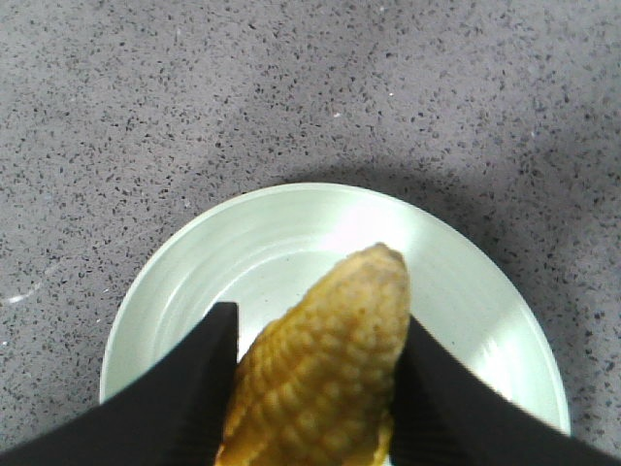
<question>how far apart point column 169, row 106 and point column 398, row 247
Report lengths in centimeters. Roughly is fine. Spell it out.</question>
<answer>Fourteen centimetres.</answer>
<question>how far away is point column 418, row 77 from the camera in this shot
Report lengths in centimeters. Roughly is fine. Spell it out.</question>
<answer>Twenty-two centimetres.</answer>
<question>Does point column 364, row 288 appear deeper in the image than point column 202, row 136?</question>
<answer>No.</answer>
